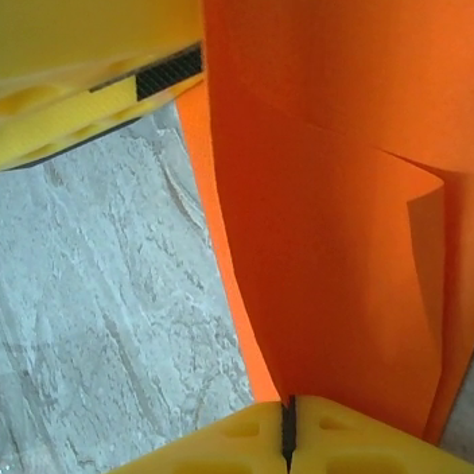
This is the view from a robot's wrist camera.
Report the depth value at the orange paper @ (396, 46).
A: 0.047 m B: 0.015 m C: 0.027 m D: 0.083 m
D
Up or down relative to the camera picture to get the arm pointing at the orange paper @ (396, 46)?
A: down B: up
B
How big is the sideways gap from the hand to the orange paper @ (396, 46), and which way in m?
0.017 m to the right
